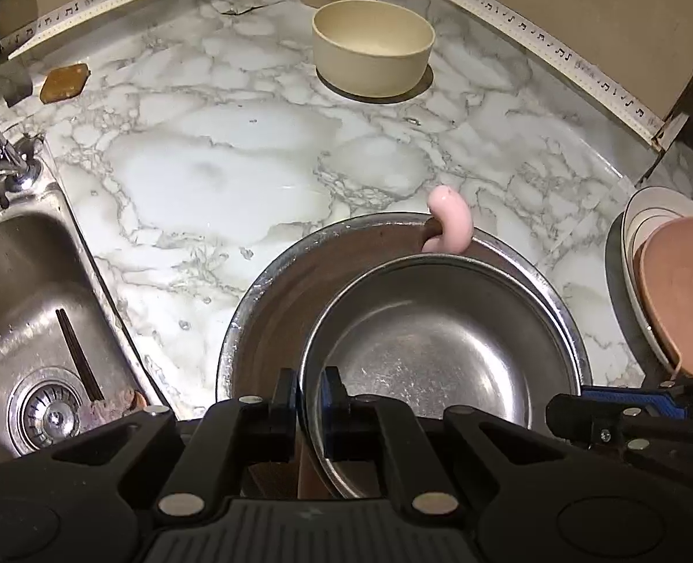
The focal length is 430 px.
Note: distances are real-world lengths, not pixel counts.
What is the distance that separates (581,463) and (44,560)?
0.290ft

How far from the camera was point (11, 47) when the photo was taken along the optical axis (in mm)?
311

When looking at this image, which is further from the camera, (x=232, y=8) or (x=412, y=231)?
(x=232, y=8)

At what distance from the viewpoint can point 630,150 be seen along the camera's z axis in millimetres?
347

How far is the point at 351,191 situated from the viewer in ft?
1.058

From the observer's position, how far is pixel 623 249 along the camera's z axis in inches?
10.93

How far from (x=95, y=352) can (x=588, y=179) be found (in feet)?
1.741

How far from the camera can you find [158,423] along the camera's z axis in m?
0.084

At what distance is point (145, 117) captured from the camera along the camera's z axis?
1.139 feet

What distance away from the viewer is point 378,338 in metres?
0.196

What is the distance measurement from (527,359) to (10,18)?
0.548 meters

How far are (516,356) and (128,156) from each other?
327mm

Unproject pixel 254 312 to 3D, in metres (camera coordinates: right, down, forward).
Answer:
(-0.044, 0.015, 0.204)

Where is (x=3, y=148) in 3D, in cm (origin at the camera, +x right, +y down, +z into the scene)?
(-30.8, -12.1, 28.7)

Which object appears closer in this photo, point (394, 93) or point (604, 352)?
point (604, 352)

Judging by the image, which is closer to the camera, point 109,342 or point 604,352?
point 604,352

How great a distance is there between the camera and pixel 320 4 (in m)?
0.463
